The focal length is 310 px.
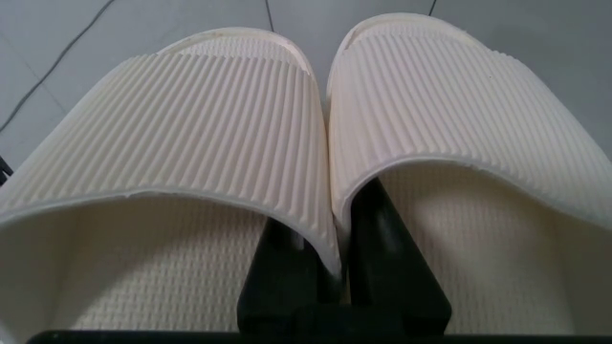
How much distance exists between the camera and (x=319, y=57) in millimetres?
532
